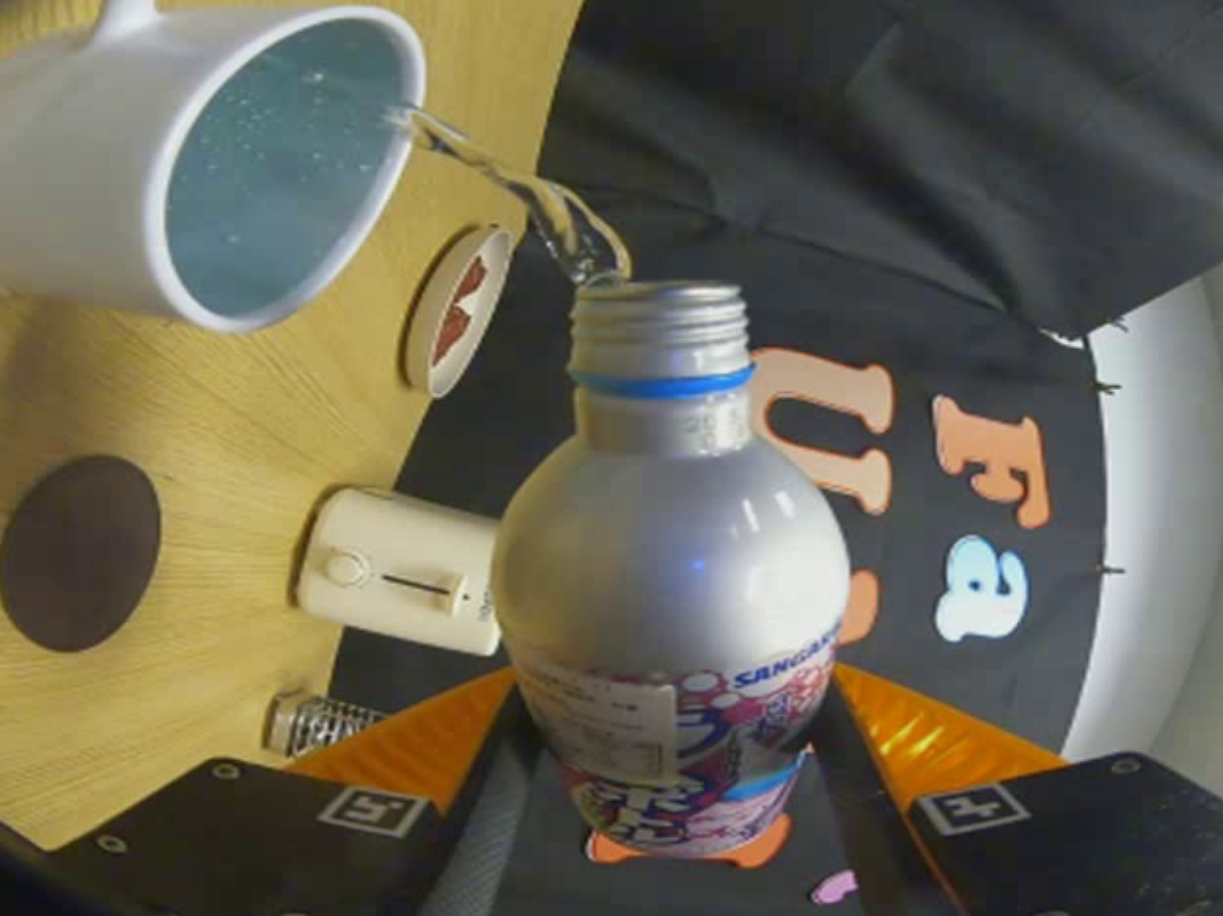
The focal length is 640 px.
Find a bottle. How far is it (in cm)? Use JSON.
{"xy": [672, 558], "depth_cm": 9.2}
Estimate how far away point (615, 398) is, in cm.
9.5
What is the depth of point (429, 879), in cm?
6.1
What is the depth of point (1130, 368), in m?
1.378
